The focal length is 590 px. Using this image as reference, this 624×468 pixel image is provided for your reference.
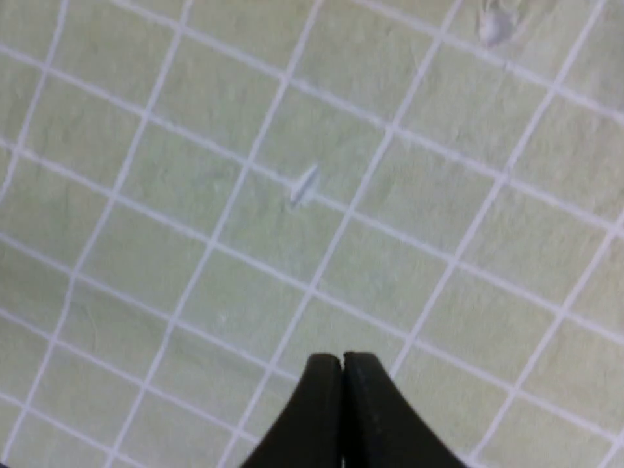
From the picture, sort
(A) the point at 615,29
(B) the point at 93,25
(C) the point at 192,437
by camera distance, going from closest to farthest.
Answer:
(A) the point at 615,29 → (B) the point at 93,25 → (C) the point at 192,437

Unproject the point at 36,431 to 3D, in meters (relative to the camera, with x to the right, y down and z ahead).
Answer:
(-0.135, 0.097, 0.292)

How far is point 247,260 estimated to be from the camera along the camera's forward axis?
0.858ft

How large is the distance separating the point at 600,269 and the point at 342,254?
10.6 centimetres

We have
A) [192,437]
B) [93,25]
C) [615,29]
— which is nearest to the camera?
[615,29]

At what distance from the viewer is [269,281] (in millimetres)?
261

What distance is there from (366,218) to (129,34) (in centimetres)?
12.6

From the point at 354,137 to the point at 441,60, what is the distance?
4.5 cm

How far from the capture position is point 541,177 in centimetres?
23.7

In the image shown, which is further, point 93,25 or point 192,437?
point 192,437

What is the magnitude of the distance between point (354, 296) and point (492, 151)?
0.084m

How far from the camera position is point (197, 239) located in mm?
263

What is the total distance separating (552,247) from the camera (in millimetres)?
242

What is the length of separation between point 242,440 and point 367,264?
104 mm

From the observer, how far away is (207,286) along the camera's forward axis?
0.872 ft

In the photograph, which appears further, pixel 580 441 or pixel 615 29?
pixel 580 441

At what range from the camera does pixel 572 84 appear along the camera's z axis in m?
0.229

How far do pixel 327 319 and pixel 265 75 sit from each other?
108mm

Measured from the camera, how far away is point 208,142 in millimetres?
255

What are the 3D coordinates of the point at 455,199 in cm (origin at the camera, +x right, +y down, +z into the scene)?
(5.9, -1.4, 24.4)

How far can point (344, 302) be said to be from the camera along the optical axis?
10.16 inches

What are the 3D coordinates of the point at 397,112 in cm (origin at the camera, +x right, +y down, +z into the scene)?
(3.5, -5.0, 24.1)
